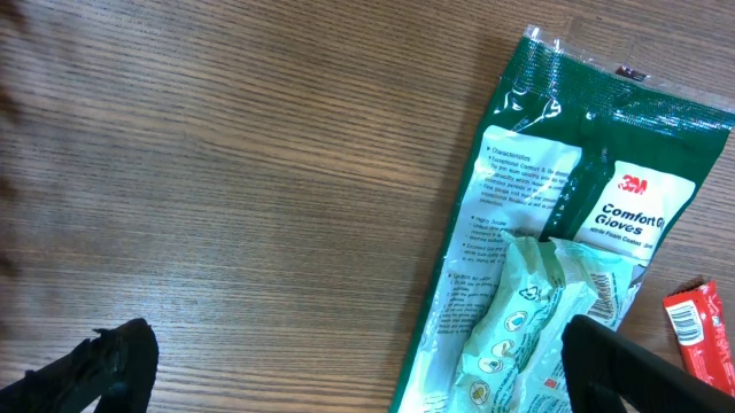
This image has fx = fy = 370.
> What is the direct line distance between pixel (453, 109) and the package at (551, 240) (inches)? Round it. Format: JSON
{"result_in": 3}
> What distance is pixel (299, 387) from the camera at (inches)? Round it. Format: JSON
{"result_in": 9}
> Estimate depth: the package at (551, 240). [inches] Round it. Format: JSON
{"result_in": 8}
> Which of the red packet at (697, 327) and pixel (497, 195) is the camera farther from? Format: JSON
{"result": "red packet at (697, 327)"}
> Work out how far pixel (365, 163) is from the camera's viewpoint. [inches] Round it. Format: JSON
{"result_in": 7}
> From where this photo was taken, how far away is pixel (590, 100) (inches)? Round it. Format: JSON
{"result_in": 7}
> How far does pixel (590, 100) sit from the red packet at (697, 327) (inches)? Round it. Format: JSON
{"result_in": 7}
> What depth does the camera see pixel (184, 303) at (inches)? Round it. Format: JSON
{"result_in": 8}
